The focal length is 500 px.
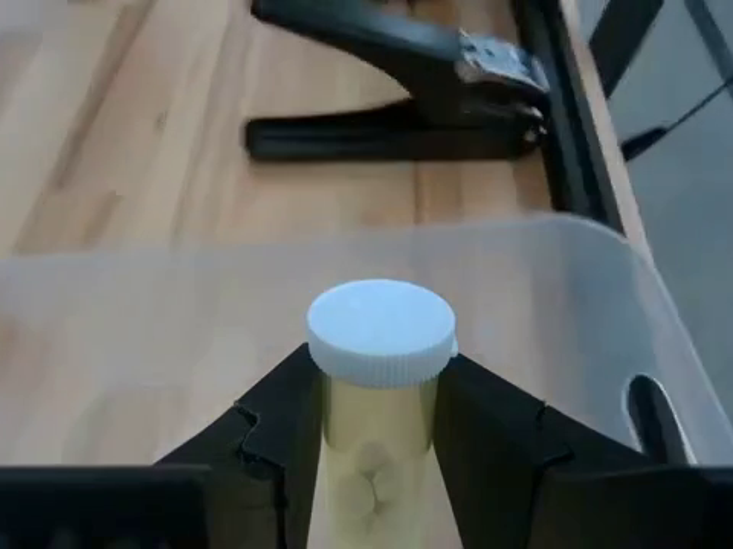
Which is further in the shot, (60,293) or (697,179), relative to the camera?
(697,179)

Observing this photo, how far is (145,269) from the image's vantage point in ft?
0.70

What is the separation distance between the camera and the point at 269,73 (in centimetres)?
28.0

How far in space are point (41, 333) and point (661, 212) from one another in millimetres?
1435

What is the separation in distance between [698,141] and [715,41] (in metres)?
0.47

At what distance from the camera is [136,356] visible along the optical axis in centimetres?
19.4

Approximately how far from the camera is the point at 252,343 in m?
0.20

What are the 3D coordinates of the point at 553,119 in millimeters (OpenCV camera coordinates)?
(88, -74, 241)

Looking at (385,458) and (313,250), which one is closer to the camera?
(385,458)

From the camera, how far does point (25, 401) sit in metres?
0.18

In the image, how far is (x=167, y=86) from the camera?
0.894 feet

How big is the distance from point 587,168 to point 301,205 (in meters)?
0.13

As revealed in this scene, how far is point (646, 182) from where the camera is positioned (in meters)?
1.36

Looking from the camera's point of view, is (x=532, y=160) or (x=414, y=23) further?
(x=532, y=160)

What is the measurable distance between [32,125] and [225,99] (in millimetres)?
104

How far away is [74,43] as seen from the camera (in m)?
0.29

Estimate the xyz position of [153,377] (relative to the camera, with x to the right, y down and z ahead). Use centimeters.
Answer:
(-8.5, 4.1, 19.0)
